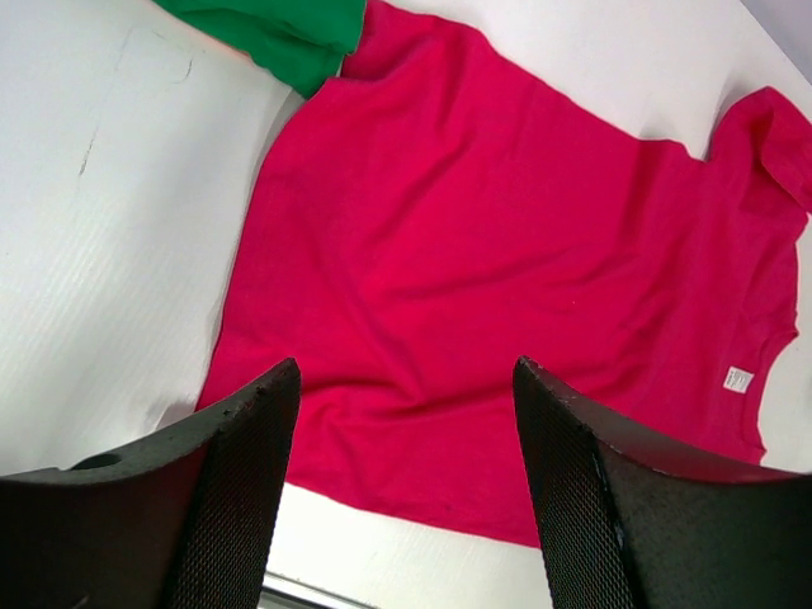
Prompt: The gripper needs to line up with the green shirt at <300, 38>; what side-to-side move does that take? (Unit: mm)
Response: Left 72 millimeters.

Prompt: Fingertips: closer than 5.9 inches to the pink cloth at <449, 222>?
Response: Nope.

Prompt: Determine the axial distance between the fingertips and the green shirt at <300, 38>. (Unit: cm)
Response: 27.5 centimeters.

